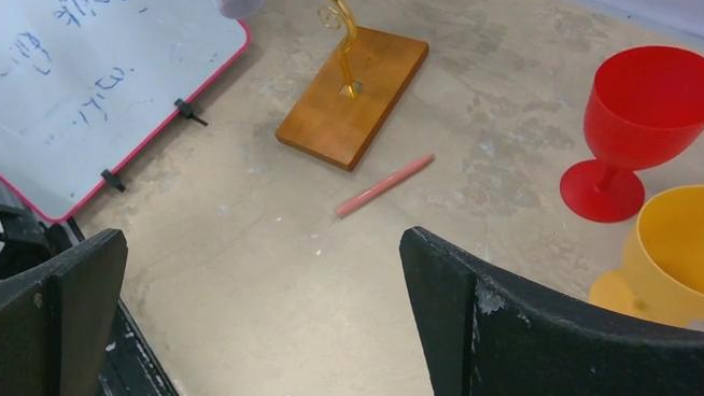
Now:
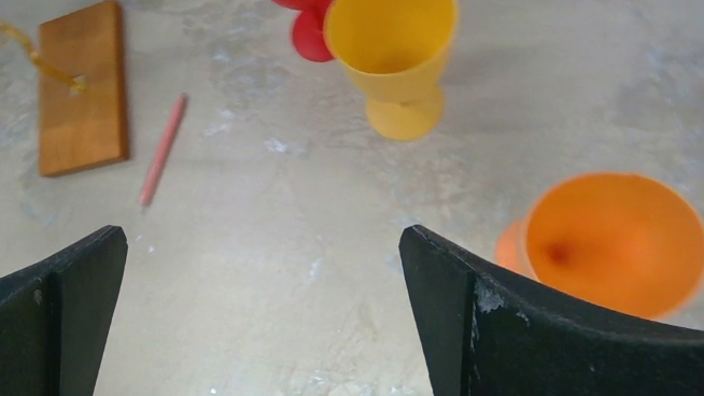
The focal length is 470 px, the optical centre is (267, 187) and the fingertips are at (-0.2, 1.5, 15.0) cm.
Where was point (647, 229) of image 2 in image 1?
out of view
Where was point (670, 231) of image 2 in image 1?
out of view
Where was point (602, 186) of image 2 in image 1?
out of view
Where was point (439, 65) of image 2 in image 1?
out of view
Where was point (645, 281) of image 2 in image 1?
out of view
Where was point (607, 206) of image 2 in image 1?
out of view
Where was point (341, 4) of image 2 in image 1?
[658, 201]
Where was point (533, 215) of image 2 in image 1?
out of view
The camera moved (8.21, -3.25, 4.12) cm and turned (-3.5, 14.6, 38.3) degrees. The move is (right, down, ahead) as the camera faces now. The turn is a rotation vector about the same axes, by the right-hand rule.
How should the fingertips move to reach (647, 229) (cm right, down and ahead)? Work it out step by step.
In image 1: out of view, so can't triangulate
Depth ≈ 26.7 cm
Right of the camera ≈ 22.0 cm
Down from the camera ≈ 2.5 cm
Offset = (right, down, depth) - fingertips = (22.0, 2.5, 26.7) - (-0.2, 1.5, 15.0) = (22.2, 1.0, 11.7) cm
Would closing now pinch that exact spot? no
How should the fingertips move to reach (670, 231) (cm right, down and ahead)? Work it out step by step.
In image 1: out of view, so can't triangulate
Depth ≈ 25.1 cm
Right of the camera ≈ 21.9 cm
Down from the camera ≈ 2.4 cm
Offset = (right, down, depth) - fingertips = (21.9, 2.4, 25.1) - (-0.2, 1.5, 15.0) = (22.1, 0.9, 10.1) cm
Would closing now pinch that exact spot? no
